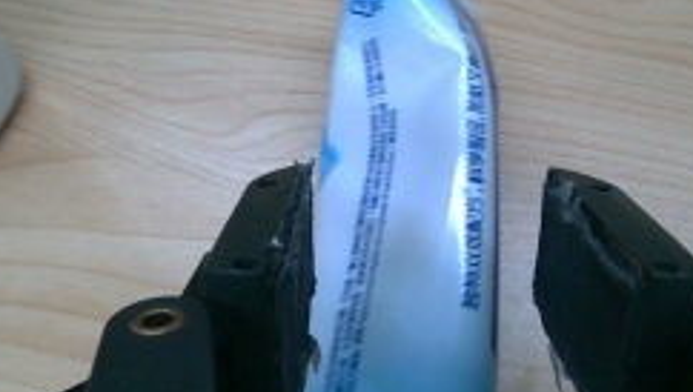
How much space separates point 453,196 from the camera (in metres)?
0.103

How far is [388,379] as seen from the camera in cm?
11.0

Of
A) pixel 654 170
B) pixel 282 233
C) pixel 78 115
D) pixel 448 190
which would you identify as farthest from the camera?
pixel 78 115

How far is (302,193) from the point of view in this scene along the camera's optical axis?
0.320ft

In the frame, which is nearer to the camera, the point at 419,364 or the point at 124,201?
the point at 419,364

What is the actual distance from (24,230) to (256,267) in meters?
0.120

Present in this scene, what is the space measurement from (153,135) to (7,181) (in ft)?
0.137

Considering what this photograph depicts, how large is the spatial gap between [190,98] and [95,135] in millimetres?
29

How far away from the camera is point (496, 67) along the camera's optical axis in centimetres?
17.9

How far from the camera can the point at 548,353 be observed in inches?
5.61

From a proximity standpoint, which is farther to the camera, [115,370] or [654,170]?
[654,170]

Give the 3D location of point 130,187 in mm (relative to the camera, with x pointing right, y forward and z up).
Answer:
(-59, 173, 2)

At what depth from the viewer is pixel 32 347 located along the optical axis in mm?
155

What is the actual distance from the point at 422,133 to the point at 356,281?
0.035 m

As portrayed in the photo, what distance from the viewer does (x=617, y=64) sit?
17.6cm

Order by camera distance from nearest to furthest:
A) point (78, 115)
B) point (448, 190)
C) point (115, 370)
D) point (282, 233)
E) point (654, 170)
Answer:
point (115, 370) → point (282, 233) → point (448, 190) → point (654, 170) → point (78, 115)

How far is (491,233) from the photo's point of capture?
10.2 centimetres

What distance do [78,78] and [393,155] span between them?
0.114 metres

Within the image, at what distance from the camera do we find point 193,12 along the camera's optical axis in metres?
0.199

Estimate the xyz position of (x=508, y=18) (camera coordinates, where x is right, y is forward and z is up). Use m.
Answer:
(0.049, 0.187, 0.054)

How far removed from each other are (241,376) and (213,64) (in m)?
0.130

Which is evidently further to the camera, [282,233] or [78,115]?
[78,115]

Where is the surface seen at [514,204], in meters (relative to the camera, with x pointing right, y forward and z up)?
(0.044, 0.160, -0.002)
